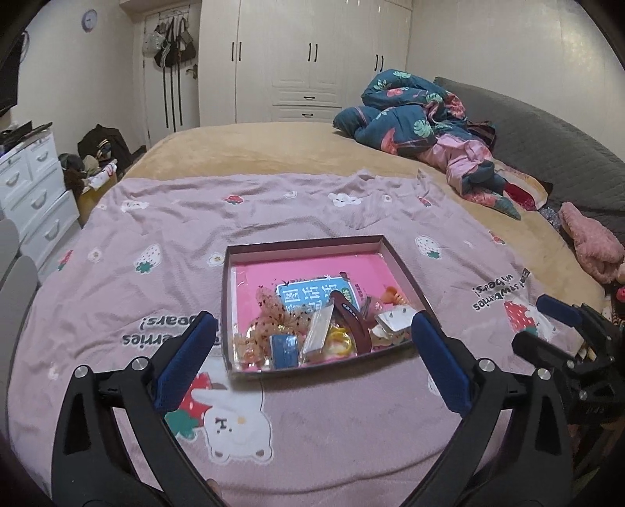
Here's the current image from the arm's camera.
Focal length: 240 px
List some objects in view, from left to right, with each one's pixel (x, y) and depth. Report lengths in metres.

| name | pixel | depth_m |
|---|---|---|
| white drawer cabinet | [279, 113] | 2.304 |
| white drawer cabinet | [280, 97] | 2.186 |
| small blue box | [284, 349] | 0.271 |
| shallow open box | [306, 272] | 0.422 |
| yellow ring | [338, 337] | 0.312 |
| white paper tag | [399, 319] | 0.314 |
| blue floral blanket | [402, 114] | 1.054 |

